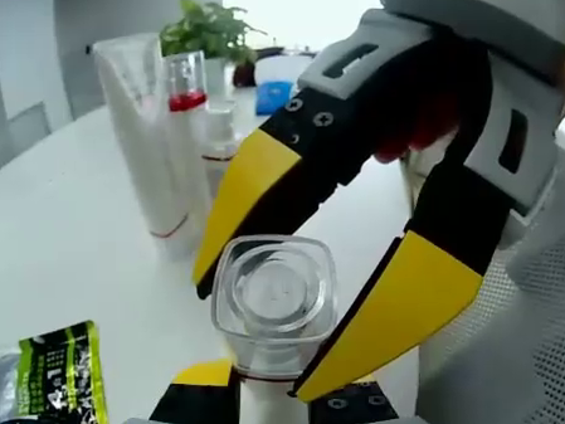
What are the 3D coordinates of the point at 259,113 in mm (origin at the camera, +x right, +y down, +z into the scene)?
(-47, -221, 570)

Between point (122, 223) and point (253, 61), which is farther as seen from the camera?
point (253, 61)

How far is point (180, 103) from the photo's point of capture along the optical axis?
0.620 feet

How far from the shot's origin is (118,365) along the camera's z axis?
0.451ft

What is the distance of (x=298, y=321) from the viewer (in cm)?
6.0

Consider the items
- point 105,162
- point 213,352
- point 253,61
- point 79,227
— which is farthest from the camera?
point 253,61

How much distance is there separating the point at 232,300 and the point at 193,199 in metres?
0.169

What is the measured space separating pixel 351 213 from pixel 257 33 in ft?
2.971

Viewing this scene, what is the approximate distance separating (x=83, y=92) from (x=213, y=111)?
128.21 inches

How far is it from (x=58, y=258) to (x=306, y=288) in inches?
11.69

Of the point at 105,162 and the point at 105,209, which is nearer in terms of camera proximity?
the point at 105,209

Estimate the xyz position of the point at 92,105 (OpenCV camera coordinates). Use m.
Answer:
(-2.114, -1.314, 2.304)

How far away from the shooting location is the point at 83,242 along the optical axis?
238mm

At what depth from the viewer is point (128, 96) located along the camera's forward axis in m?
0.134

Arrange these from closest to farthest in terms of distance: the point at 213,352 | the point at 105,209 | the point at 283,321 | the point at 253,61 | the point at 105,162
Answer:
the point at 283,321
the point at 213,352
the point at 105,209
the point at 105,162
the point at 253,61

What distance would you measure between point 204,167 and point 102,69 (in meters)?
0.117

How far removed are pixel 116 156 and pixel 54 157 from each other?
26.0 centimetres

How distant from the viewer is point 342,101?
0.239 feet

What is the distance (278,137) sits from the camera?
73 mm

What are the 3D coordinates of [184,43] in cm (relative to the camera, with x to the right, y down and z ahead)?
(-30.1, -56.0, 69.9)

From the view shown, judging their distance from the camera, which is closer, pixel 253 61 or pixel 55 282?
pixel 55 282

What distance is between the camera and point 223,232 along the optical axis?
7.2cm

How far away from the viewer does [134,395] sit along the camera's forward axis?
0.400 ft
